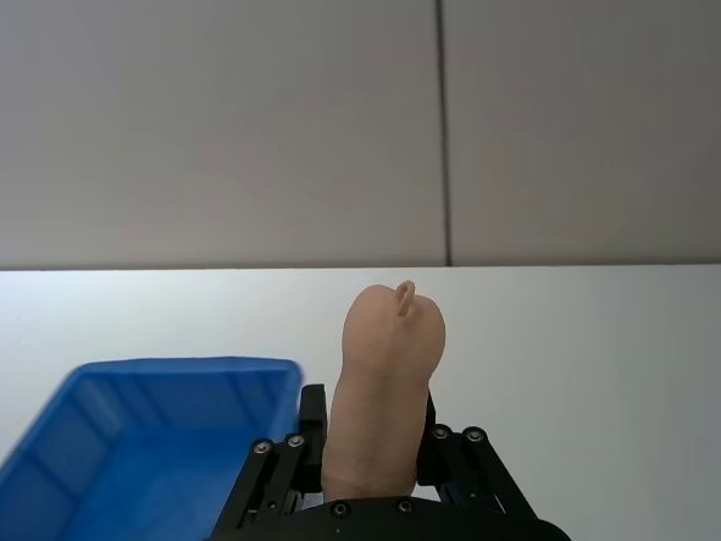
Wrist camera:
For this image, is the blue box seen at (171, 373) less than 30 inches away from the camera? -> Yes.
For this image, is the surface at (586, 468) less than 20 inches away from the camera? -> Yes.
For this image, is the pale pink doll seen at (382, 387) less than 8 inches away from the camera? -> Yes.
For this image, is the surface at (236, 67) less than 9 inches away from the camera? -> No.
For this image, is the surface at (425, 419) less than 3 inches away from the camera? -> No.
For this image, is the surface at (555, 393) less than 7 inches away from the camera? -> No.
